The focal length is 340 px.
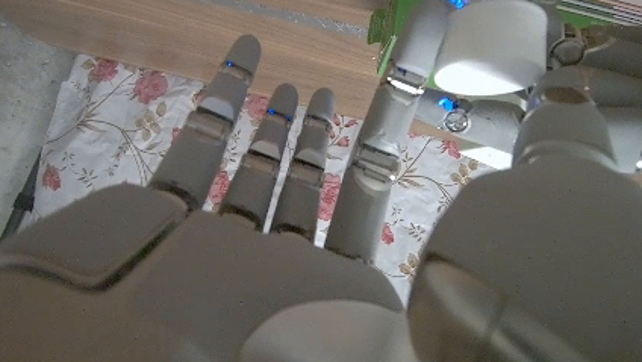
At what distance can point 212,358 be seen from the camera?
0.052 meters

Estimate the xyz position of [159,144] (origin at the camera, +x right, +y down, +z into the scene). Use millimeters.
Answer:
(-285, -61, 593)

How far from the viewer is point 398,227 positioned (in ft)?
1.999

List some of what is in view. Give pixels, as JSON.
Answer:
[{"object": "round white cap", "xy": [486, 43]}]

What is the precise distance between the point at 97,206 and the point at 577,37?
7.03 inches

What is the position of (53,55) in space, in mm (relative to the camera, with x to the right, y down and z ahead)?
(-482, -211, 596)

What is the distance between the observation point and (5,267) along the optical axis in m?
0.053

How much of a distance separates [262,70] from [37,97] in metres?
0.422

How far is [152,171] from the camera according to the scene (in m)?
0.588

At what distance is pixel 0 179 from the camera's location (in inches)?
22.22

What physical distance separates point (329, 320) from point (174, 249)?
1.23 inches

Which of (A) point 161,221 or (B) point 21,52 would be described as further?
(B) point 21,52

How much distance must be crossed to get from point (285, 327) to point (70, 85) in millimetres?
712

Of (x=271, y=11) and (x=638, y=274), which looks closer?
(x=638, y=274)

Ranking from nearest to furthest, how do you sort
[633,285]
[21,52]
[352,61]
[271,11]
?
[633,285] → [271,11] → [352,61] → [21,52]

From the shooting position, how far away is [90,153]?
57.2cm

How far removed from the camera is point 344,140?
2.015 feet

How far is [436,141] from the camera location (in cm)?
62.6
